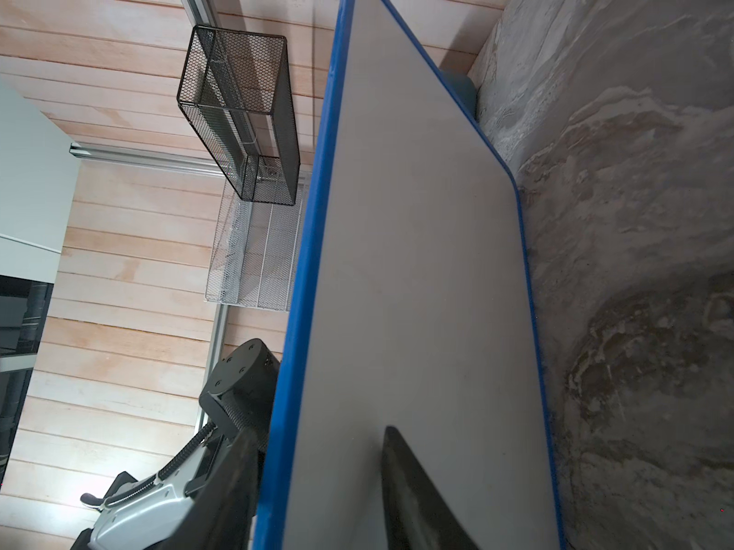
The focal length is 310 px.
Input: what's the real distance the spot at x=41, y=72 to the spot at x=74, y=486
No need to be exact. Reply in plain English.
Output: It comes to 91 centimeters.
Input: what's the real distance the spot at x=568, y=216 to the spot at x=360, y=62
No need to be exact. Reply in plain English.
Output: It comes to 17 centimeters.
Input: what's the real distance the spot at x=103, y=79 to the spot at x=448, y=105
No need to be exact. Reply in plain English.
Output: It comes to 73 centimeters.
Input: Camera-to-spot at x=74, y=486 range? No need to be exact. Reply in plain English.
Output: Close to 69 centimeters.
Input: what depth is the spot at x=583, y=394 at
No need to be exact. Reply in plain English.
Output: Close to 20 centimeters.
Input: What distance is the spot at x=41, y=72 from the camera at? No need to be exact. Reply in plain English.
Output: It's 53 centimeters away.
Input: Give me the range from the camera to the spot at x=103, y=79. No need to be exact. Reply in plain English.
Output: The depth is 54 centimeters.
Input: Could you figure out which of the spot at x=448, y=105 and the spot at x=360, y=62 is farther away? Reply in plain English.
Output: The spot at x=448, y=105.
